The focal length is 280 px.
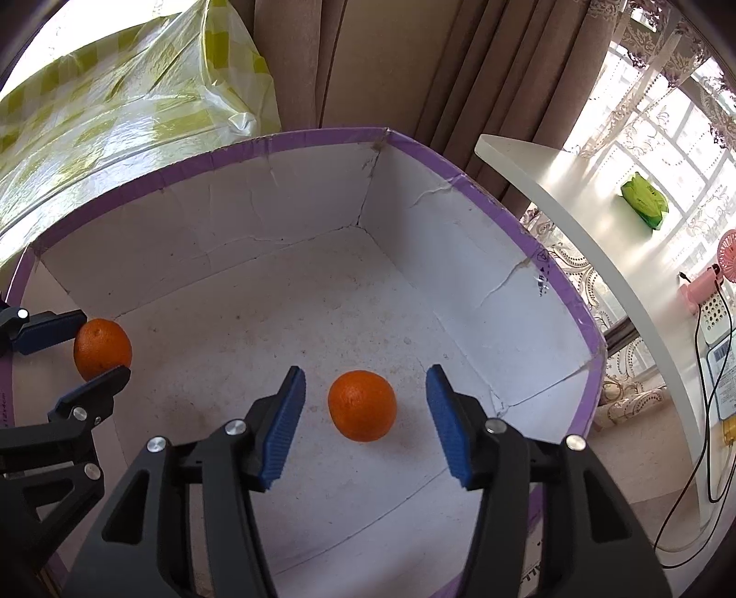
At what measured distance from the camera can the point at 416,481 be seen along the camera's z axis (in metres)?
0.171

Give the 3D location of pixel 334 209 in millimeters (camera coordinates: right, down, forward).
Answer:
(-31, -89, 259)

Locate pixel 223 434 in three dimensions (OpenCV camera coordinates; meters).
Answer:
(-0.042, 0.038, 0.069)

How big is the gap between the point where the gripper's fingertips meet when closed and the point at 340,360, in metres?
0.086

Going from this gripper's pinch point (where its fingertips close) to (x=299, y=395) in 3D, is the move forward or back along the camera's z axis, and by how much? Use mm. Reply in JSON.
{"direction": "back", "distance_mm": 20}

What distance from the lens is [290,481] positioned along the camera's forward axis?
156mm

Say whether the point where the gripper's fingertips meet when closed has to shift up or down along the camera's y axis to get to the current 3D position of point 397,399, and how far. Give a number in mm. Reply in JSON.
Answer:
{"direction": "down", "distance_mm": 36}

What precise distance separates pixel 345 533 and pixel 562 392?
172 mm

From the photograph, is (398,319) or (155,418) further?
(398,319)

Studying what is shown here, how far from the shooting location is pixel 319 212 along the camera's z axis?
25.1cm

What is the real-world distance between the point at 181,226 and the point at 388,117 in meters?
0.631

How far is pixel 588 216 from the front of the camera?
0.693 feet

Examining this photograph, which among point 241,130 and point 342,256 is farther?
point 342,256

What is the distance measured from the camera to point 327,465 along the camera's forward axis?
0.167 metres

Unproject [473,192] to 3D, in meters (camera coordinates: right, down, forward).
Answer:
(0.078, -0.081, 0.186)

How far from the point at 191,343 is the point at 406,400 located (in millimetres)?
174

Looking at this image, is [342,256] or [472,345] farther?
[342,256]

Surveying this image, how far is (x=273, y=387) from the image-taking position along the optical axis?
190 millimetres

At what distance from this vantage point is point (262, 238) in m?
0.234

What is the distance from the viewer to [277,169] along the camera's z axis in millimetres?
186

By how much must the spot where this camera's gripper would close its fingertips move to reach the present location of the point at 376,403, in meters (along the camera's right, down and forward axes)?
(0.004, 0.023, 0.031)

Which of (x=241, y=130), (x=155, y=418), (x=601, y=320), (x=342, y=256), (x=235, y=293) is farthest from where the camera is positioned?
(x=601, y=320)

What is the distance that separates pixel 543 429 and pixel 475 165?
2.020 ft

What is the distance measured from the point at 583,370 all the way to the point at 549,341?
0.036 metres

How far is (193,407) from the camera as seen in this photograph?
0.545 feet

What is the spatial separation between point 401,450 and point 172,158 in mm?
263

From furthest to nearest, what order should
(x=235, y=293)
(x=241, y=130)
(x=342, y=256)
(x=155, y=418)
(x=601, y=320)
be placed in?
(x=601, y=320) → (x=342, y=256) → (x=235, y=293) → (x=241, y=130) → (x=155, y=418)
